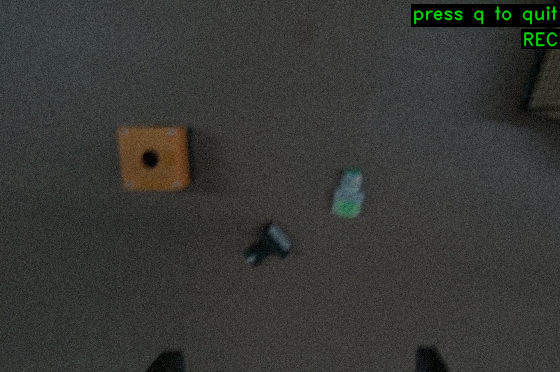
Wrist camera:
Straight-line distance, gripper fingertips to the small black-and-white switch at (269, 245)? 15 inches, roughly.
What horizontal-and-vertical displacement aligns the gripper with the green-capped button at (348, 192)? The move is 2 inches right and 2 inches up.
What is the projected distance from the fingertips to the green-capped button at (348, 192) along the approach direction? Around 15 inches to go.
